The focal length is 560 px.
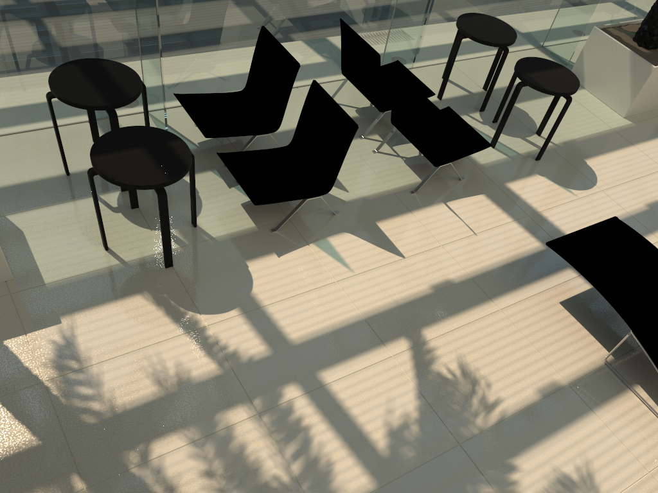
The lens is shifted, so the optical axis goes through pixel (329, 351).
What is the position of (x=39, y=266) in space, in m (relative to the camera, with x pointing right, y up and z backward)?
(-2.16, 0.63, -4.19)

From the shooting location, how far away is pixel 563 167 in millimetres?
6154

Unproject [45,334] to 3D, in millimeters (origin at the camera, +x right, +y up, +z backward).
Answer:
(-1946, 114, -3851)

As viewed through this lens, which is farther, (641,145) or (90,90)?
(641,145)

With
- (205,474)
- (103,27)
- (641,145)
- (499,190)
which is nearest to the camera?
(205,474)

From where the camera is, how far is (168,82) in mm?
5400

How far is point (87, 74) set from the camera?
4.39 meters

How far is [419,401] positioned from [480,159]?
3.25 meters

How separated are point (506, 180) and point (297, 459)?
3.90m

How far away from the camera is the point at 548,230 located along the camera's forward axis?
5449 mm

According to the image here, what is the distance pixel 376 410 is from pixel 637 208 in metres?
4.03

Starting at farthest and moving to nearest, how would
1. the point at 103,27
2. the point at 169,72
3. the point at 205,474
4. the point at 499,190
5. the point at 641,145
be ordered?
the point at 641,145 > the point at 499,190 > the point at 169,72 > the point at 103,27 > the point at 205,474

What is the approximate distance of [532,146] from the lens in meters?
6.30

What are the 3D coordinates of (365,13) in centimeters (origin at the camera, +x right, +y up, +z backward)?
(39, 359, -597)

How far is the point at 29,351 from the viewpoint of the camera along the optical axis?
3.75m

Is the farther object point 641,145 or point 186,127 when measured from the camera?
point 641,145

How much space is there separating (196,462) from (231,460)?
21 cm

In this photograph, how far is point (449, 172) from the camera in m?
5.74

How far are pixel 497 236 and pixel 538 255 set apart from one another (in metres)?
0.41

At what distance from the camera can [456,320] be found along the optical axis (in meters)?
4.55

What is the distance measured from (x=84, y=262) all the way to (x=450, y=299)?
2923mm

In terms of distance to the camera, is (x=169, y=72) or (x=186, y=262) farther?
(x=169, y=72)

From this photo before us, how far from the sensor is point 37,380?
364 cm
